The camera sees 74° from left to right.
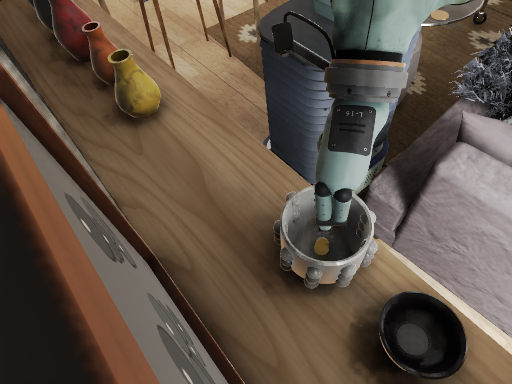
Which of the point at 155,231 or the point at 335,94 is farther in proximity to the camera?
the point at 155,231

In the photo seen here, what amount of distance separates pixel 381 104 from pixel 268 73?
81.4 cm

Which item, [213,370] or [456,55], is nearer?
[213,370]

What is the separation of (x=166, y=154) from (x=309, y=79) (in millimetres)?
504

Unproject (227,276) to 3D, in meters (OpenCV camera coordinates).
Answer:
(-0.036, 0.108, 0.435)

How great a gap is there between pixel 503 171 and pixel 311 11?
648 mm

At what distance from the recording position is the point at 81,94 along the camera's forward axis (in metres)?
0.669

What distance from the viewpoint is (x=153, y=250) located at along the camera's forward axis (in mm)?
464

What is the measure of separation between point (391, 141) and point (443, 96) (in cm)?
45.1

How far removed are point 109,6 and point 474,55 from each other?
2626 mm

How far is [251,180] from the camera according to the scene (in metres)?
0.517

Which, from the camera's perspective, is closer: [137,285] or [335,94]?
[137,285]

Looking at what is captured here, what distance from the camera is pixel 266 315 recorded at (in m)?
0.404

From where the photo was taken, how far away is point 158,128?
59.8cm

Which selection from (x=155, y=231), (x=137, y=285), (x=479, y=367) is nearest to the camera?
(x=137, y=285)

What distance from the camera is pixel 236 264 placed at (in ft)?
1.453

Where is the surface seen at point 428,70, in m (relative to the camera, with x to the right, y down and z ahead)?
(0.988, -0.696, 1.949)

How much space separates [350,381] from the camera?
0.359 m

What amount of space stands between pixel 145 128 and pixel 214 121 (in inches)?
4.84

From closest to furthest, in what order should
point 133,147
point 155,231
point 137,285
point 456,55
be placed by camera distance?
1. point 137,285
2. point 155,231
3. point 133,147
4. point 456,55

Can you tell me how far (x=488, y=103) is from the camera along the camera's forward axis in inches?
48.22

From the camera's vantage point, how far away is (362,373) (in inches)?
14.25

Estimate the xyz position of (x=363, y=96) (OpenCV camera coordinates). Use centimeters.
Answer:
(8.3, -7.3, 26.1)
